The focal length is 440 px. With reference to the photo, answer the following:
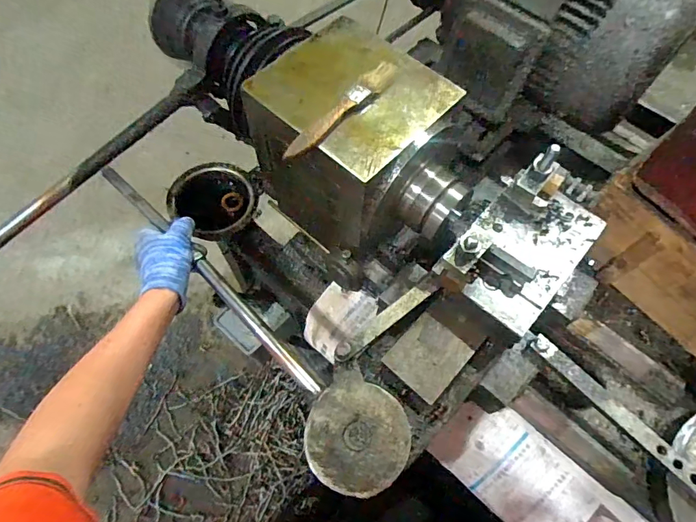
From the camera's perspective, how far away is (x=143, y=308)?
1.508ft

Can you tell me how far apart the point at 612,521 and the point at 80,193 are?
5.036 ft

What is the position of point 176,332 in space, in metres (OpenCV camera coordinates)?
(-0.527, 0.220, 1.343)

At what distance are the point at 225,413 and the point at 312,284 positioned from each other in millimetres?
755

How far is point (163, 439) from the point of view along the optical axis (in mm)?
1239

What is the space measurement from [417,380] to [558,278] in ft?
0.602

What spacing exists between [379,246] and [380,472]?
260 millimetres

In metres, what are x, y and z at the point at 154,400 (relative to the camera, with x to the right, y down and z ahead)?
(-0.568, 0.408, 1.281)

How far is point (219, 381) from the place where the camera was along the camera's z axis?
131.7 cm

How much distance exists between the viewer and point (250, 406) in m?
1.228

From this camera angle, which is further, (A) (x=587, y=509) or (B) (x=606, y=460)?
(A) (x=587, y=509)

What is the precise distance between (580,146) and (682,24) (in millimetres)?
300

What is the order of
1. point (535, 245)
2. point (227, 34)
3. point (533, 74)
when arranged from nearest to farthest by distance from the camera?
1. point (535, 245)
2. point (227, 34)
3. point (533, 74)

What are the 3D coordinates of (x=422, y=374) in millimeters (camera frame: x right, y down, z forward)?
(76, 116, 449)

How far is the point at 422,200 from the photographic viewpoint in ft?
1.470

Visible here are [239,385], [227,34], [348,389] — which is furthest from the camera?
[239,385]

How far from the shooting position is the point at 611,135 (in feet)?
2.311

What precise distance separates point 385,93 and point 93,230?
142.3 centimetres

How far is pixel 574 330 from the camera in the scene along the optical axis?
0.524 m

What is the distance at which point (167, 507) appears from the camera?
115.9cm

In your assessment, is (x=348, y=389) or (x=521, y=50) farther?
(x=521, y=50)

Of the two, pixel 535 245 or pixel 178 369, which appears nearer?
pixel 535 245

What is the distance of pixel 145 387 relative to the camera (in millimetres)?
1284
